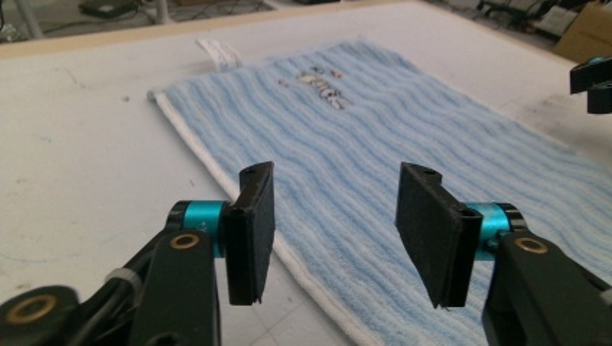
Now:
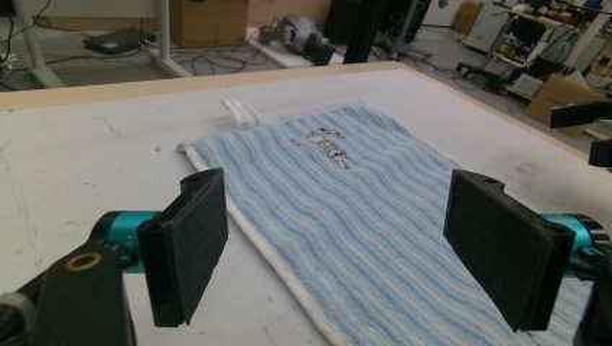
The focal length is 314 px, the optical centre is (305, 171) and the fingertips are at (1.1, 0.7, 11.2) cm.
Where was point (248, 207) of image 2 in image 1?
[224, 155]
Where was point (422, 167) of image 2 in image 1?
[429, 105]
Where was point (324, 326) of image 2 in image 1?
[306, 282]
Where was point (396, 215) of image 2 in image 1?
[396, 157]
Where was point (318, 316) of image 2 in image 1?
[299, 271]
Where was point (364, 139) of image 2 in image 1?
[363, 77]
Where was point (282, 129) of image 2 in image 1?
[268, 70]
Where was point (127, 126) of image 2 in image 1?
[93, 76]
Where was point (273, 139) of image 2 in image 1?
[257, 81]
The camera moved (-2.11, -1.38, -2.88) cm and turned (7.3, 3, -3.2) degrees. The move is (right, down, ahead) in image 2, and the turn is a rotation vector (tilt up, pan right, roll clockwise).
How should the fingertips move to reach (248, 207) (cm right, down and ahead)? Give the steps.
In image 1: (224, 155)
Lens distortion: small
Corrected for the turn = (224, 155) rotated by (-7.3, -3, 3.2) degrees = (206, 190)
Parallax in x = 206 - 248 = -42 px
Pixels from centre = 206 - 305 = -99 px
Depth = (focal length * move right - pixels from centre * move ahead) / parallax = (314 * (-2.11) - (-99) * (-2.88)) / (-42) = (-662.54 - 285.12) / (-42) = -947.66 / (-42) = 22.6 cm
Right of the camera = (x - centre x) * depth / focal length = (248 - 305) * 22.6 / 314 = -4.1 cm
Down from the camera = (y - centre y) * depth / focal length = (207 - 171) * 22.6 / 314 = 2.6 cm
Offset = (right, down, depth) - fingertips = (-4.1, 2.6, 22.6) - (1.1, 0.7, 11.2) = (-5.2, 1.9, 11.4) cm
Between the fingers? no
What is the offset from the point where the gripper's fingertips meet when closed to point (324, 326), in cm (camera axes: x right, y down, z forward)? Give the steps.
In image 1: (306, 282)
Lens distortion: small
Corrected for the turn = (306, 282) rotated by (-7.3, -3, 3.2) degrees = (281, 329)
Parallax in x = 281 - 324 = -43 px
Pixels from centre = 281 - 305 = -24 px
Depth = (focal length * move right - pixels from centre * move ahead) / parallax = (314 * (-2.11) - (-24) * (-2.88)) / (-43) = (-662.54 - 69.12) / (-43) = -731.66 / (-43) = 17.0 cm
Right of the camera = (x - centre x) * depth / focal length = (324 - 305) * 17.0 / 314 = 1.0 cm
Down from the camera = (y - centre y) * depth / focal length = (326 - 171) * 17.0 / 314 = 8.4 cm
Offset = (right, down, depth) - fingertips = (1.0, 8.4, 17.0) - (1.1, 0.7, 11.2) = (-0.1, 7.7, 5.8) cm
Between the fingers? no
